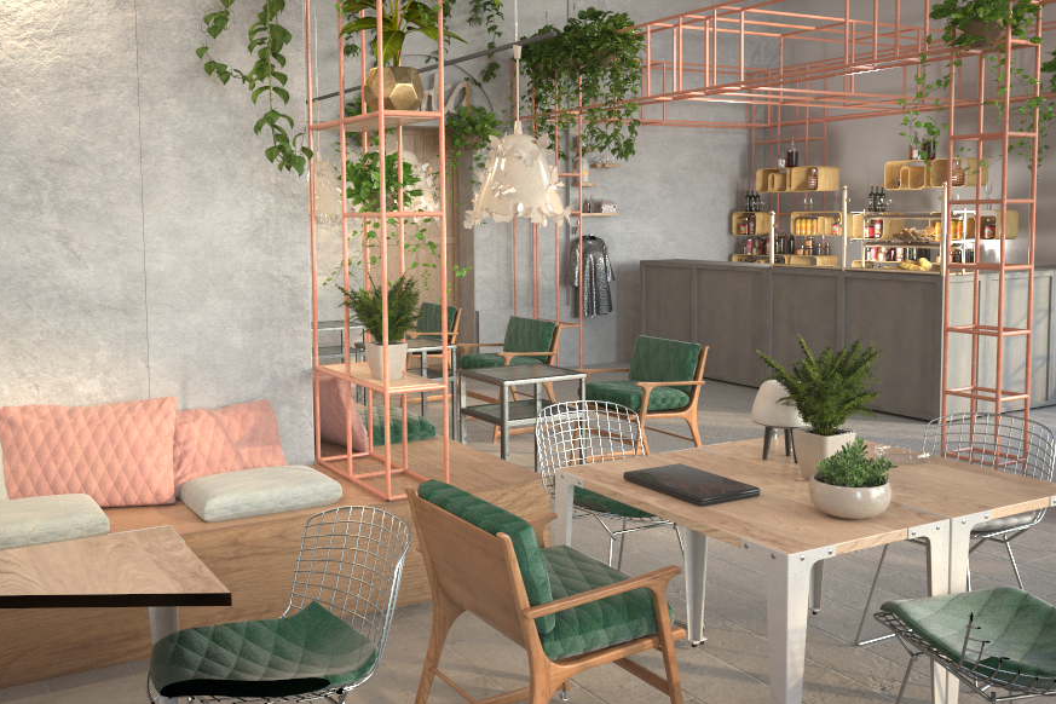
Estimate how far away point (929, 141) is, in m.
11.082
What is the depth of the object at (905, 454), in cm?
413.4
